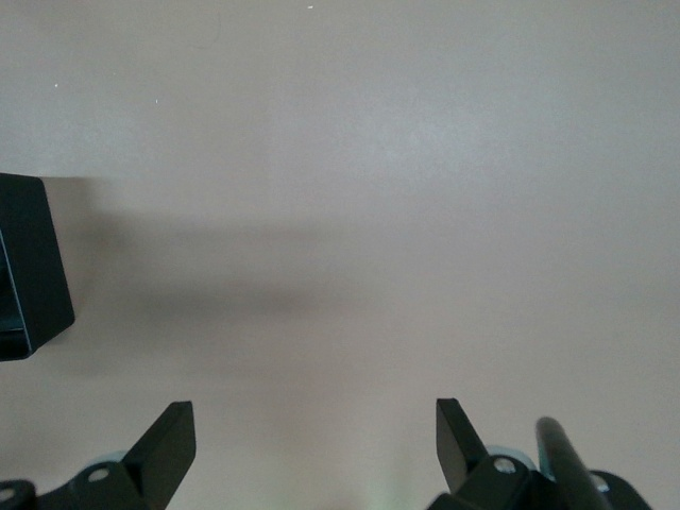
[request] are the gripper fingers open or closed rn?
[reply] open, with a wide gap
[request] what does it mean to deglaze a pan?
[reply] loosening browned bits with liquid
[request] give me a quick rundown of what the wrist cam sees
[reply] Mostly a bare, light greyish surface with a soft shadow across it. A dark, box-like object is cut off by the left edge, and black gripper parts with screws poke in from the bottom.
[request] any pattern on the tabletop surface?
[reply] No real pattern, it's plain and pale with a soft sheen and a few tiny white specks.
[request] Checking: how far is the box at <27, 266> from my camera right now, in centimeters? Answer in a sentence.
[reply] The depth is 51.4 centimeters.
